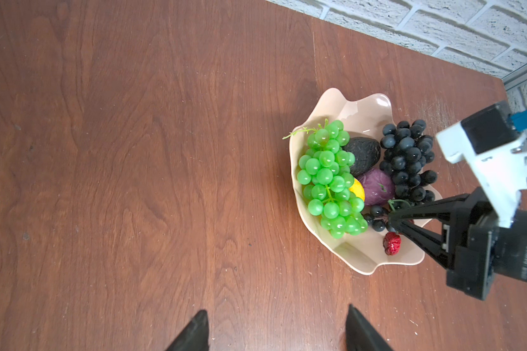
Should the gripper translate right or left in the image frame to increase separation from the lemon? left
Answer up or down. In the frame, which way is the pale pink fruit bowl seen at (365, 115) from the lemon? up
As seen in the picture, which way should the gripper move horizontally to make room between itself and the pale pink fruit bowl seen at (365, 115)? left
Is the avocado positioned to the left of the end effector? no
